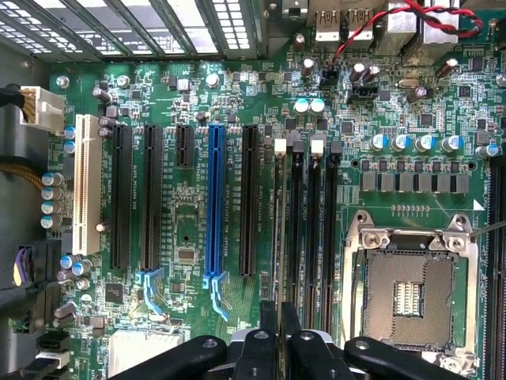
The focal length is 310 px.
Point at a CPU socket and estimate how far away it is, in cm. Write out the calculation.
Pixel: (412, 294)
Endpoints: (342, 286), (477, 291)
Span in pixels = √((477 - 342)² + (291 - 286)²) = 135 px
Real span ≈ 7.8 cm
Depth = focal length · real span / span in pixels = 310 · 7.8 / 135 = 17.9 cm
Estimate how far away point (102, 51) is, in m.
0.190
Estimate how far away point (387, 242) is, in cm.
18.3
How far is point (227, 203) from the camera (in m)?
0.195
